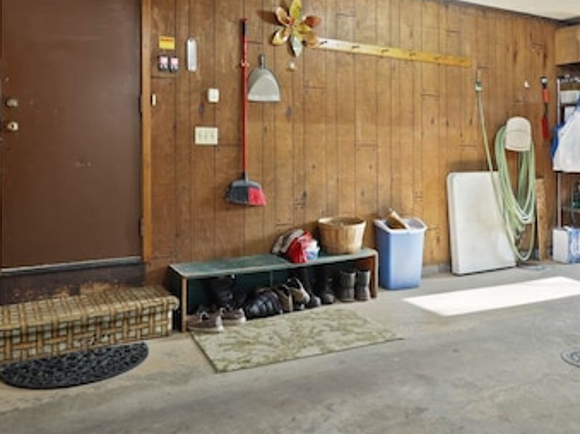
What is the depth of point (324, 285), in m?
4.416
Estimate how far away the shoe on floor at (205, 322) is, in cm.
365.8
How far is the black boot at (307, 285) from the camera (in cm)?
435.2
